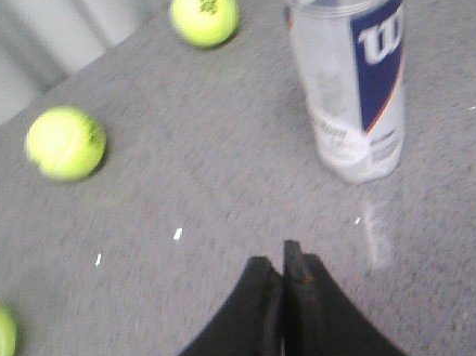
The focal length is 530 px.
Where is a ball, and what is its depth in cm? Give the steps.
Pixel: (204, 10)
Edges: (169, 13), (239, 13)
Size in the image = 239 − 169 = 70 px
Real size ≈ 7.3 cm
Depth = focal length × real size / size in the image = 530 × 7.3 / 70 = 55.3 cm
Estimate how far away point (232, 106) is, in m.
0.544
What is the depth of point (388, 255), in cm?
42.9
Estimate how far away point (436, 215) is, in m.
0.438
